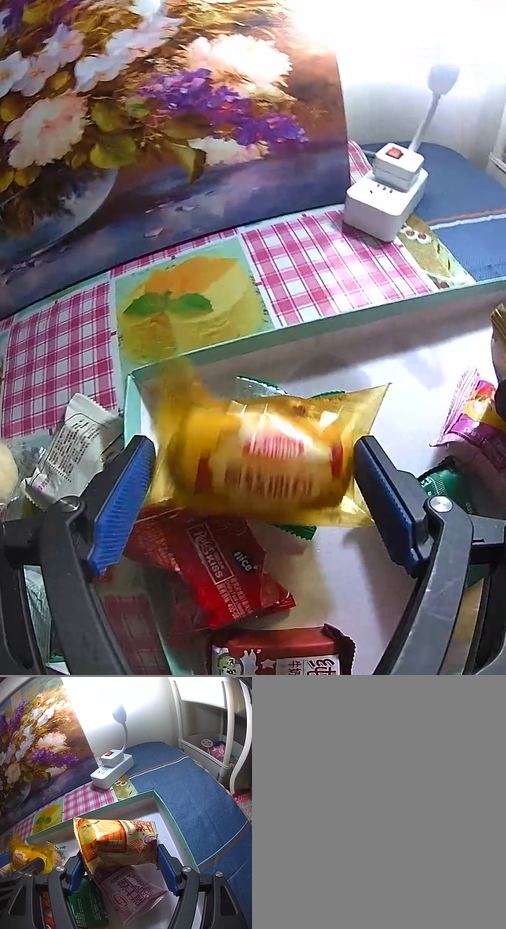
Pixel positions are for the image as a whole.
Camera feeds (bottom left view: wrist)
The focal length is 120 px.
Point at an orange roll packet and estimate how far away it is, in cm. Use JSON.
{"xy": [120, 841], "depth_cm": 9.7}
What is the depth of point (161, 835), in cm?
16.8
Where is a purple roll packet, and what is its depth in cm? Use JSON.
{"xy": [133, 892], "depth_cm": 10.1}
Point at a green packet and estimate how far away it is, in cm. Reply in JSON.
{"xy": [87, 906], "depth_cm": 10.8}
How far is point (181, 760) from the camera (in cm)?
26.2
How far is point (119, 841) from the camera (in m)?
0.097
